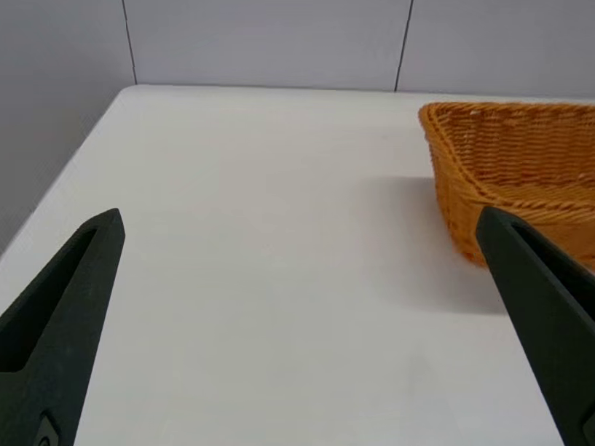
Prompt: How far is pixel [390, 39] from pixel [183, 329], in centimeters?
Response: Between pixel [390, 39] and pixel [183, 329], the distance is 53 cm.

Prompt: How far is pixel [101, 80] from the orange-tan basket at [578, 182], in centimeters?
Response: Between pixel [101, 80] and the orange-tan basket at [578, 182], the distance is 65 cm.

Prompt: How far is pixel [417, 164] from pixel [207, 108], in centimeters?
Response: Between pixel [417, 164] and pixel [207, 108], the distance is 29 cm.

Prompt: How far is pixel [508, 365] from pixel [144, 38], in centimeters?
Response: Between pixel [508, 365] and pixel [144, 38], the distance is 62 cm.

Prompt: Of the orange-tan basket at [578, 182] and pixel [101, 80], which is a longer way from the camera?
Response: Seen from the camera, of the orange-tan basket at [578, 182] and pixel [101, 80] the further one is pixel [101, 80].

